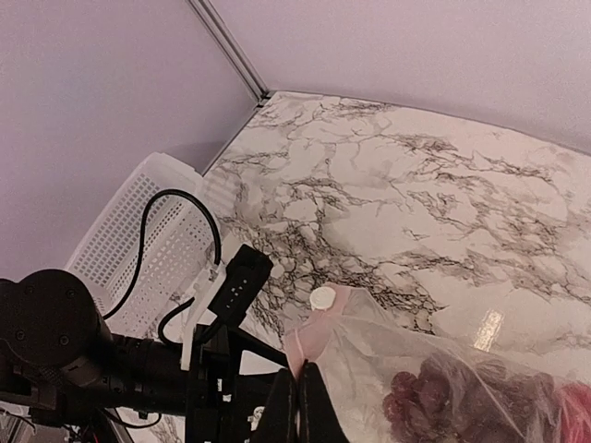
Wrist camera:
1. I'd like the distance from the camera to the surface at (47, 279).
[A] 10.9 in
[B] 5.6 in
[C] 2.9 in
[B]
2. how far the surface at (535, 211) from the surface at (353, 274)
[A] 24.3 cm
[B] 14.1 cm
[A]
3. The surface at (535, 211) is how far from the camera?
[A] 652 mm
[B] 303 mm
[B]
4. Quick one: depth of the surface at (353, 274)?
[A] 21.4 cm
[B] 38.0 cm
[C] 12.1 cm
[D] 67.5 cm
[B]
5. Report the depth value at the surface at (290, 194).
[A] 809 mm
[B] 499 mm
[B]
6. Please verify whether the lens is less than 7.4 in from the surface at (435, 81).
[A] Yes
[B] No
[B]
